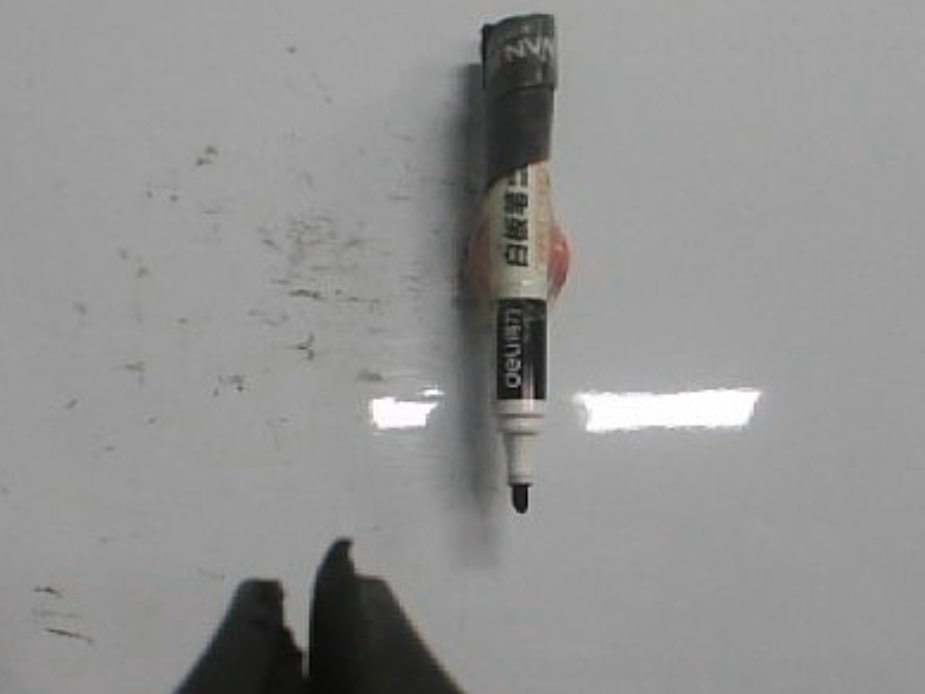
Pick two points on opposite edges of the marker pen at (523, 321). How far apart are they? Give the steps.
True span ~ 13.6 cm
Endpoints: (523, 17), (523, 512)
Span in the image = 512 - 17 = 495 px
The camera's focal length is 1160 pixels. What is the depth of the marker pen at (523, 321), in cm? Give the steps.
Depth = focal length * true span / span in the image = 1160 * 13.6 / 495 = 31.9 cm
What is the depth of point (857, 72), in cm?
35.1
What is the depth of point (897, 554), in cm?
33.9
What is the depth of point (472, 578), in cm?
33.8
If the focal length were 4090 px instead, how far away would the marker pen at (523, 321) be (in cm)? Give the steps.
Depth = focal length * true span / span in the image = 4090 * 13.6 / 495 = 112.4 cm
